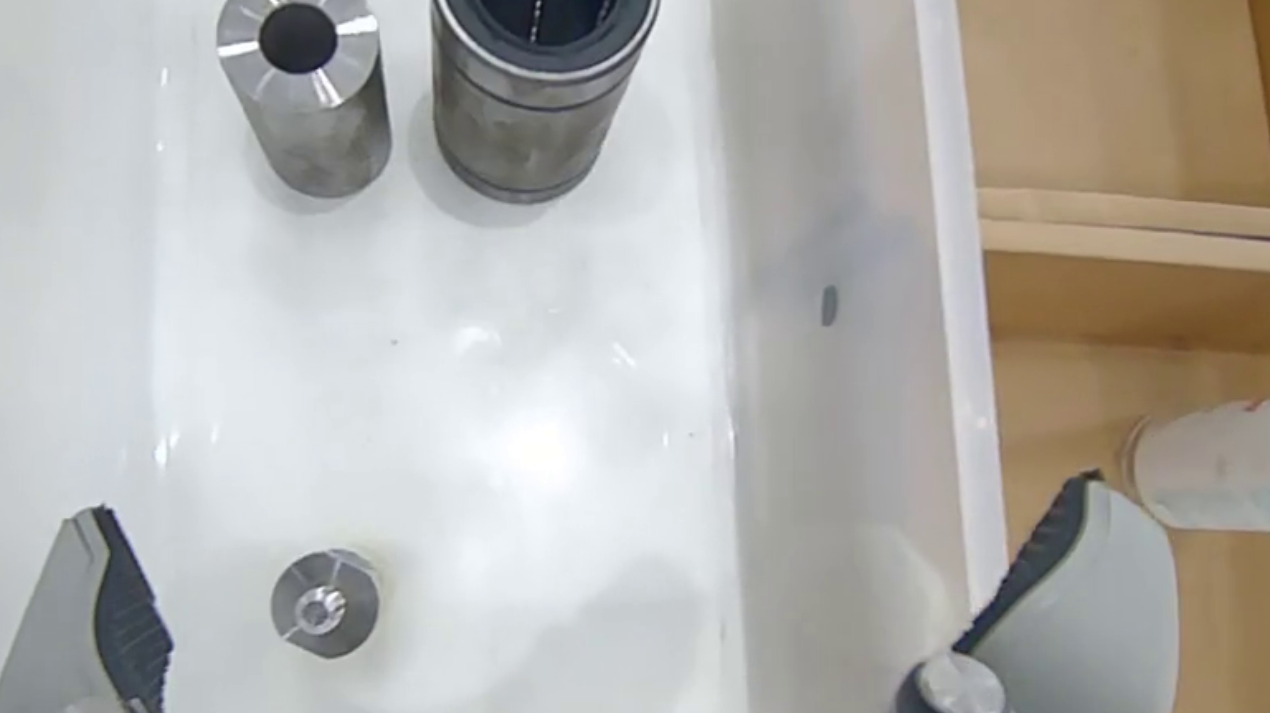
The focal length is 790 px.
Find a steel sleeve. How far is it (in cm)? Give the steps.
Position in the image: (304, 83)
Edge pixels: (244, 113), (380, 46)
Size in pixels = sqrt((380 - 244)^2 + (113 - 46)^2) = 152 px
Actual size ≈ 3.7 cm
Depth = focal length * actual size / size in pixels = 790 * 3.7 / 152 = 19.2 cm
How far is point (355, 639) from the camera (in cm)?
18.1
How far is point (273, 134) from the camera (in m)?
0.199
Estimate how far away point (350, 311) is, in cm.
23.4
